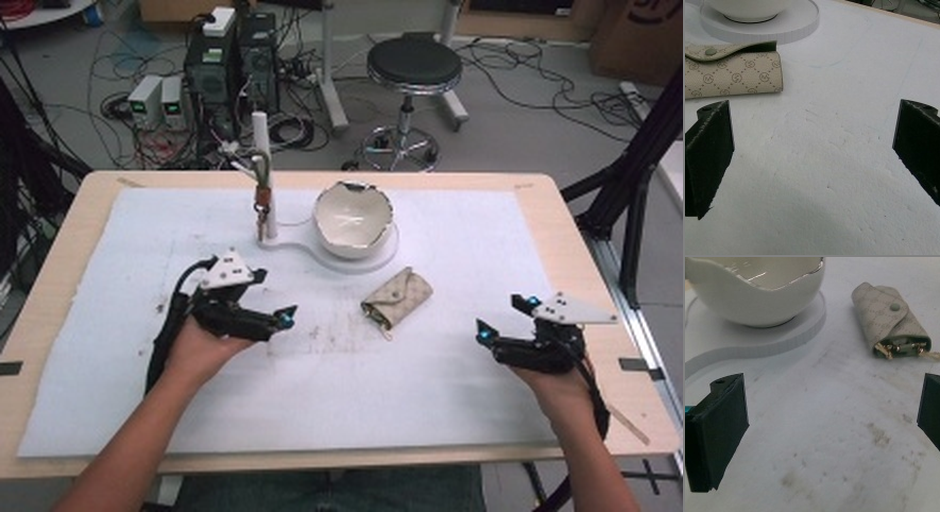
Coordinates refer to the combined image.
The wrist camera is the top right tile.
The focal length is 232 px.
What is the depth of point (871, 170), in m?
0.167
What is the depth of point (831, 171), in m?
0.165
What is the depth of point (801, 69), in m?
0.249
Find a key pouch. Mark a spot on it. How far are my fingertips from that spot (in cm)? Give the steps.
Where the fingertips would meet: at (813, 140), depth ~ 11.2 cm
Key pouch: at (727, 68), depth ~ 20.2 cm
Ahead = object depth - fingertip depth = 20.2 - 11.2 = 9.0 cm
Right of the fingertips ~ -6.9 cm
Down from the fingertips ~ -5.8 cm
Distance = sqrt(ahead**2 + right**2 + down**2) = sqrt(9.0**2 + (-6.9)**2 + (-5.8)**2) = 12.7 cm
